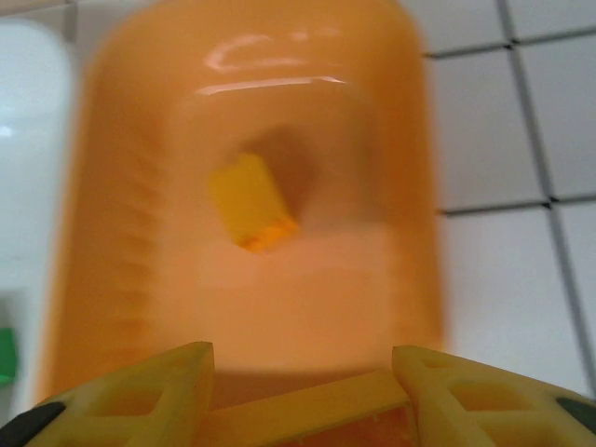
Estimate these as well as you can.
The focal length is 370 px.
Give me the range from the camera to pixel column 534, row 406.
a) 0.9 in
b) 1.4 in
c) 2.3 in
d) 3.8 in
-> c
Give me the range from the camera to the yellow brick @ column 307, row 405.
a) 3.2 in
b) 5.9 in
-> a
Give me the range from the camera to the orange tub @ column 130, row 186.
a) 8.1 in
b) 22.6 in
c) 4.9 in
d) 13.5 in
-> a
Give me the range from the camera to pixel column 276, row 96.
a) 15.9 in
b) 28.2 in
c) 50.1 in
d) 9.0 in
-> d
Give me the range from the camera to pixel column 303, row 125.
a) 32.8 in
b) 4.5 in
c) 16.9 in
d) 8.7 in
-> d
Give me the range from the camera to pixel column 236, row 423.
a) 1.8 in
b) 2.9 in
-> b
